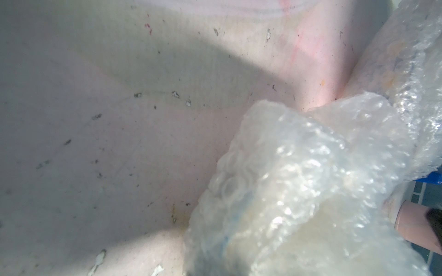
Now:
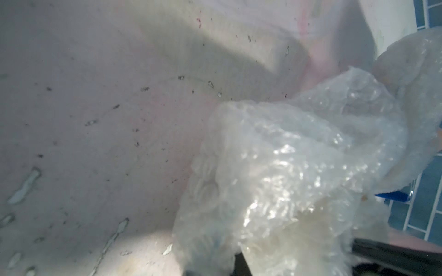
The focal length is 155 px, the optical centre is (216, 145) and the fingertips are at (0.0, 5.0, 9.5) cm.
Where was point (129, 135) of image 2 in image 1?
[89, 167]
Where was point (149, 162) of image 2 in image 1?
[117, 191]
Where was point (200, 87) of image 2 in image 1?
[163, 100]
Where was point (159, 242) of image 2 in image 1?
[144, 266]
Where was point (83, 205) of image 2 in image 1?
[53, 246]
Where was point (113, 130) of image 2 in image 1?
[69, 167]
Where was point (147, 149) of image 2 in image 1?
[112, 178]
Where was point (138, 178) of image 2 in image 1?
[107, 208]
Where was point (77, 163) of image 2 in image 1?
[37, 207]
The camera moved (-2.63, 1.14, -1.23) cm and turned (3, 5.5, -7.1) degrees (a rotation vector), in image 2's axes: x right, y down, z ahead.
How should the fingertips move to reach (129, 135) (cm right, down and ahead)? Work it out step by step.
In image 1: (89, 167)
Lens distortion: small
Without the rotation = (89, 167) rotated by (-3, -5.5, 7.1) degrees = (58, 159)
Shift in x = 58 − 129 = -71 px
Pixels from centre = 58 − 216 = -158 px
Depth = (focal length × move right − pixels from centre × move ahead) ÷ shift = (155 × (-2.63) − (-158) × (-1.23)) ÷ (-71) = (-407.65 − 194.34) ÷ (-71) = -601.99 ÷ (-71) = 8.5 cm
Right of the camera = (x − centre x) × depth ÷ focal length = (129 − 216) × 8.5 ÷ 155 = -4.8 cm
Down from the camera = (y − centre y) × depth ÷ focal length = (135 − 145) × 8.5 ÷ 155 = -0.5 cm
Offset = (right, down, depth) − fingertips = (-4.8, -0.5, 8.5) − (0.0, 5.0, 9.5) = (-4.8, -5.5, -1.0) cm
Would the fingertips close on that exact spot? no
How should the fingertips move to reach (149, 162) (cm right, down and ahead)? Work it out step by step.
In image 1: (117, 191)
Lens distortion: small
Without the rotation = (117, 191) rotated by (-3, -5.5, 7.1) degrees = (87, 189)
Shift in x = 87 − 149 = -62 px
Pixels from centre = 87 − 216 = -129 px
Depth = (focal length × move right − pixels from centre × move ahead) ÷ shift = (155 × (-2.63) − (-129) × (-1.23)) ÷ (-62) = (-407.65 − 158.67) ÷ (-62) = -566.32 ÷ (-62) = 9.1 cm
Right of the camera = (x − centre x) × depth ÷ focal length = (149 − 216) × 9.1 ÷ 155 = -3.9 cm
Down from the camera = (y − centre y) × depth ÷ focal length = (162 − 145) × 9.1 ÷ 155 = 1.0 cm
Offset = (right, down, depth) − fingertips = (-3.9, 1.0, 9.1) − (0.0, 5.0, 9.5) = (-3.9, -4.0, -0.4) cm
Would the fingertips close on that exact spot? no
